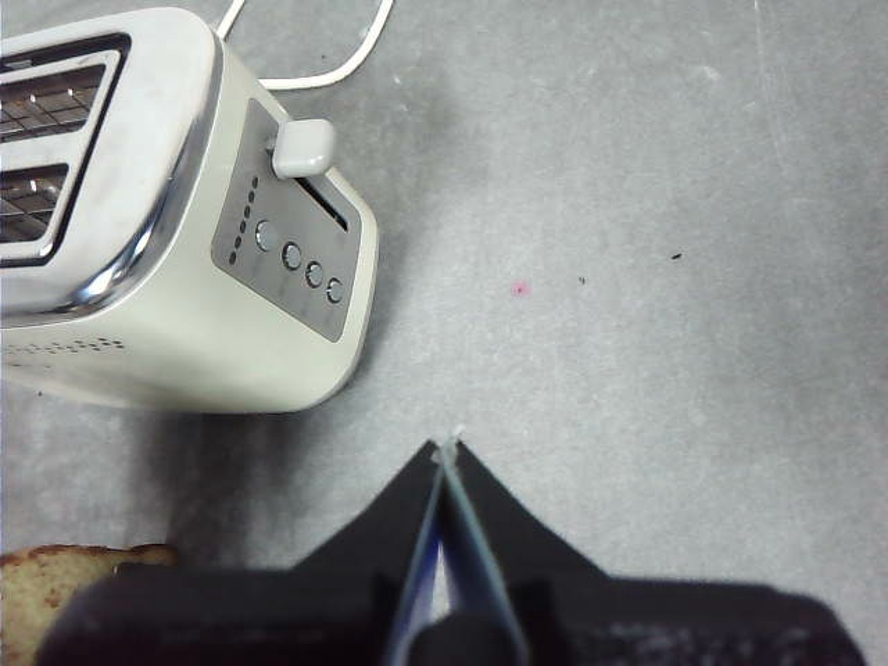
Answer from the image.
Q1. If you counted objects on each side of the photo's vertical midline, which side's count, left or right, would leave out the button @ (292, 255)?
A1. Right.

Q2. Nudging the toaster @ (189, 246) sideways with fingers on its left side in the camera's view: away from the gripper or toward the gripper?
A2. Toward the gripper.

Q3. If a grasp were aimed at the exact centre of this view, on which side of the gripper would the button @ (292, 255) be, right or left?
A3. Left.

